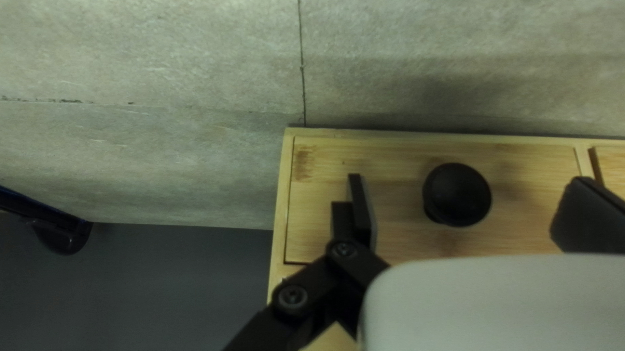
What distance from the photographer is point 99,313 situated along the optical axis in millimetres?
471

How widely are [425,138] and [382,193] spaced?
1.59 inches

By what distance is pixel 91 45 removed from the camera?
14.8 cm

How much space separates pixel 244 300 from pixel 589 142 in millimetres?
415

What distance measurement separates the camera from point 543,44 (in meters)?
0.135

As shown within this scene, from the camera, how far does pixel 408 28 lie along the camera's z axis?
0.430ft

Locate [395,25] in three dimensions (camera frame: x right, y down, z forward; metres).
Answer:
(0.031, -0.056, 0.129)

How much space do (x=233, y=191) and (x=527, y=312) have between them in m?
0.282

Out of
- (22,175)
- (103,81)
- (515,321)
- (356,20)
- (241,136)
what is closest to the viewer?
(515,321)

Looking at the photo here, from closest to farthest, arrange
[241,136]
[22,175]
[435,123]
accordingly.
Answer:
[435,123]
[241,136]
[22,175]

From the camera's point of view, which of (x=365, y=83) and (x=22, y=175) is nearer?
(x=365, y=83)

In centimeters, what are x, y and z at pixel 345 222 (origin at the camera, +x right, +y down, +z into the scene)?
(1.2, 1.7, 12.5)

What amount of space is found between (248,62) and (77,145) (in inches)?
6.61

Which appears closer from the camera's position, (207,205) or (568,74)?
(568,74)

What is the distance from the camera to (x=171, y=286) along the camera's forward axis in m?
0.477

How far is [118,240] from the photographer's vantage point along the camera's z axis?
494 millimetres

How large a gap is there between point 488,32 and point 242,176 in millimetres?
208

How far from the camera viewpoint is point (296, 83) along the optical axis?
0.539 feet

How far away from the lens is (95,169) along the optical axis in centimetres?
29.0

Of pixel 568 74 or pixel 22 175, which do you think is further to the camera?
pixel 22 175

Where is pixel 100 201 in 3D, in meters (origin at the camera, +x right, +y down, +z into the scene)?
(-0.234, 0.029, 0.383)

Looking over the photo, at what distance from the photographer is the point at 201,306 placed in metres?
0.468

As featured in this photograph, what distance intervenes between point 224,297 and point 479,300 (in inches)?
17.74
